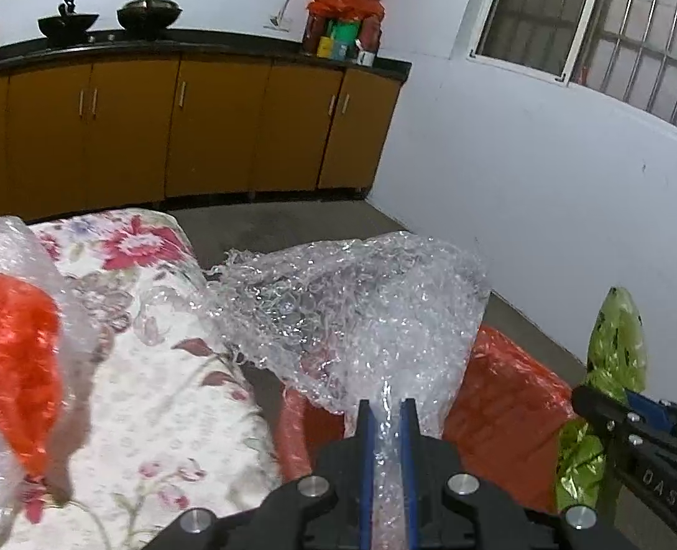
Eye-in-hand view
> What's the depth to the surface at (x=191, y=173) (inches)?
It's roughly 63.3 in from the lens.
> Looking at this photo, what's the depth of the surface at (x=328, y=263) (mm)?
Roughly 161 mm.
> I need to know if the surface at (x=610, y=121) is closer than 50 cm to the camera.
no
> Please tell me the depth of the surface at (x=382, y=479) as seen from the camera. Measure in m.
0.095 m or so.
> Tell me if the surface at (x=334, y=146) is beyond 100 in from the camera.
no
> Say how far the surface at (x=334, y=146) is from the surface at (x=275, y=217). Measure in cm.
49.8 cm
